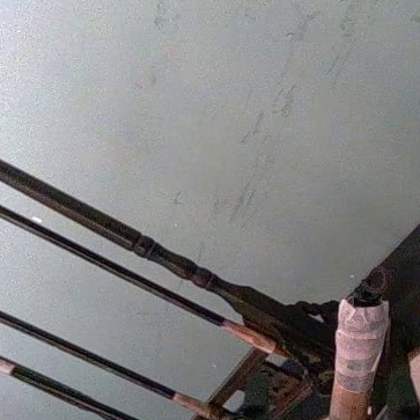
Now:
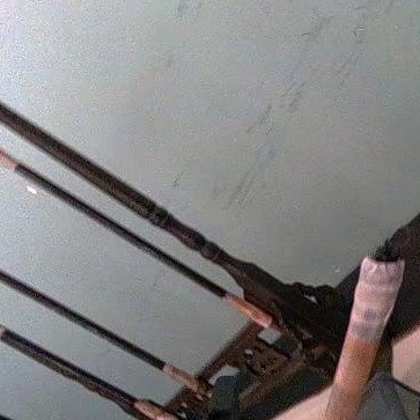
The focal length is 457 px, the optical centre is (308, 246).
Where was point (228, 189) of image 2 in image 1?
[229, 202]
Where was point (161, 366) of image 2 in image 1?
[170, 395]
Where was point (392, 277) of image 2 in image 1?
[374, 322]
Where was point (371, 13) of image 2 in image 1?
[358, 3]
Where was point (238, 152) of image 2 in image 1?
[235, 163]
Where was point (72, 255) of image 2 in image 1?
[84, 280]
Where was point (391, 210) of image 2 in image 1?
[401, 209]
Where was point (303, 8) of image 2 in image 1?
[284, 7]
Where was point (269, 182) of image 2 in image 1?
[270, 191]
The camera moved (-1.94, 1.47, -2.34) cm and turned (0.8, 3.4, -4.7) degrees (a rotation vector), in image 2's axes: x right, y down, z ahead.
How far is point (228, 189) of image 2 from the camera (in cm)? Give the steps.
Same point in image 1: (229, 202)
Lens distortion: small
With the camera's turn undone = (229, 202) rotated by (-0.8, -3.4, 4.7) degrees = (205, 200)
Disparity in x = 205 − 228 = -23 px
Pixels from centre = 205 − 308 = -103 px
Depth = (focal length × move right − pixels from centre × move ahead) / disparity = (457 × (-1.94) − (-103) × (-2.34)) / (-23) = (-886.58 − 241.02) / (-23) = -1127.6 / (-23) = 49.0 cm
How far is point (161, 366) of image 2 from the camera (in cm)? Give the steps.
Same point in image 1: (170, 395)
Lens distortion: small
With the camera's turn undone = (170, 395) rotated by (-0.8, -3.4, 4.7) degrees = (127, 392)
Disparity in x = 127 − 161 = -34 px
Pixels from centre = 127 − 308 = -181 px
Depth = (focal length × move right − pixels from centre × move ahead) / disparity = (457 × (-1.94) − (-181) × (-2.34)) / (-34) = (-886.58 − 423.54) / (-34) = -1310.12 / (-34) = 38.5 cm
